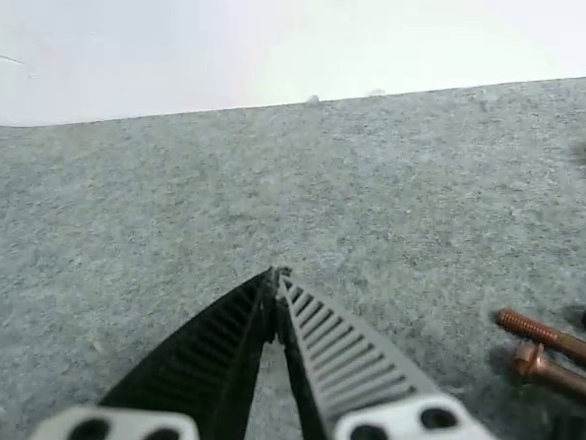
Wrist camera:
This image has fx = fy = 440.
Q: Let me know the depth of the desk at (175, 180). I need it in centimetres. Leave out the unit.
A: 34.9
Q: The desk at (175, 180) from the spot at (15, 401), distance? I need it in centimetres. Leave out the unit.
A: 18.3
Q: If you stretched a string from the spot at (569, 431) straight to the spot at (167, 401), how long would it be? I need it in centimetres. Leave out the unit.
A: 16.2
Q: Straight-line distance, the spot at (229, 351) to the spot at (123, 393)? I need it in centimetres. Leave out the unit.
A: 2.4
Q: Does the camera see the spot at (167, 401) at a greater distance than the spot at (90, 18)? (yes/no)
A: no
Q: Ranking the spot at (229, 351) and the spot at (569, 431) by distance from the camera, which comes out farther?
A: spot at (569, 431)
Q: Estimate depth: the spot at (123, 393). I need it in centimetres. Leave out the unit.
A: 8.7
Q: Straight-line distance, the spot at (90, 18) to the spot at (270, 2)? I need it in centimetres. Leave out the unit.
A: 15.8
